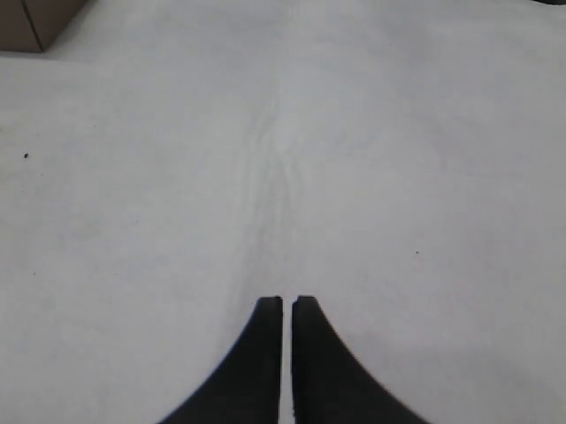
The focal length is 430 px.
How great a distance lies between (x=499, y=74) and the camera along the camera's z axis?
358 millimetres

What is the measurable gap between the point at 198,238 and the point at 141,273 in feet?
0.114

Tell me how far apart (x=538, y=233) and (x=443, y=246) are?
0.191 ft

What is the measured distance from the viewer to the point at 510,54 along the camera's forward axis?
380 millimetres

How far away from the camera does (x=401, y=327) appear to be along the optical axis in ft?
0.695

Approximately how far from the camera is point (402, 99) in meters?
0.333

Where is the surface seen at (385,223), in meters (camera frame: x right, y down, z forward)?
(0.057, 0.018, 0.254)

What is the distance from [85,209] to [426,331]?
0.197m

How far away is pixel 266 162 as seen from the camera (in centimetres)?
28.3

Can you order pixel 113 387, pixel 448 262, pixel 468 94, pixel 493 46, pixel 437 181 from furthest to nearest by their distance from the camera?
pixel 493 46, pixel 468 94, pixel 437 181, pixel 448 262, pixel 113 387

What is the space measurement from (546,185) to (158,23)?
1.107 feet

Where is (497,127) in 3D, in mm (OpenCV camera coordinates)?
(152, -47, 315)

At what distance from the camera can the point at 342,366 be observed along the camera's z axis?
76 mm

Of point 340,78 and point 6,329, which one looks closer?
point 6,329

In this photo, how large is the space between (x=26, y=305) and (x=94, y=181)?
0.082m

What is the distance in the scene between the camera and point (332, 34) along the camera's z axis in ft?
1.285

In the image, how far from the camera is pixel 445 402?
190 millimetres

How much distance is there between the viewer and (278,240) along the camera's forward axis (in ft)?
0.795

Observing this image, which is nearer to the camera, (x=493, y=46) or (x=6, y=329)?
(x=6, y=329)

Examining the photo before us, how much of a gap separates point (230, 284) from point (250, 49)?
0.226 m

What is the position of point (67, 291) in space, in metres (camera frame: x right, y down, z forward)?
(-0.110, 0.050, 0.217)

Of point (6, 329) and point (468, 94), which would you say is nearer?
point (6, 329)

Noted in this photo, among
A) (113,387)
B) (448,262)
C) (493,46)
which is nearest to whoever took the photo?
(113,387)
